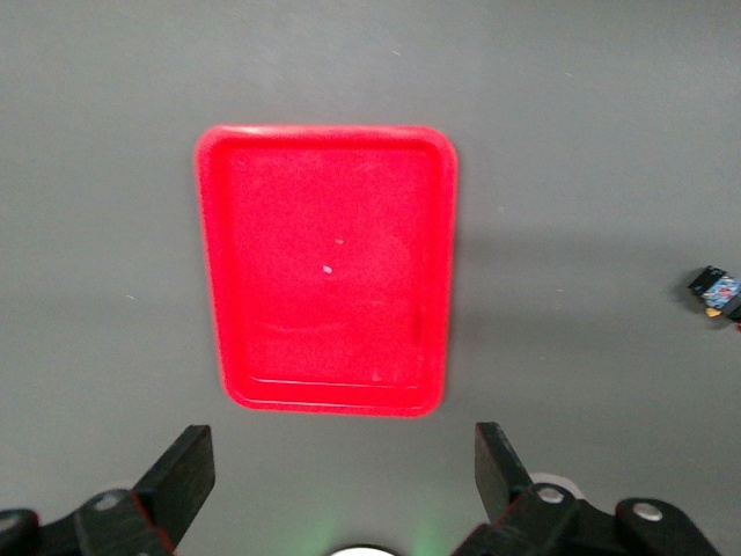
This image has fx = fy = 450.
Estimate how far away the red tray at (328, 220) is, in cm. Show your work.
True span ≈ 32.8 cm
Edge pixels: (323, 412), (326, 127)
Span in the image = √((326 − 323)² + (412 − 127)²) = 285 px
Depth = focal length × true span / span in the image = 450 × 32.8 / 285 = 51.8 cm
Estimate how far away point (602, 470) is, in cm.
57.4
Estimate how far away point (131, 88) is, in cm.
46.8
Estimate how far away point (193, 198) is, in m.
0.502
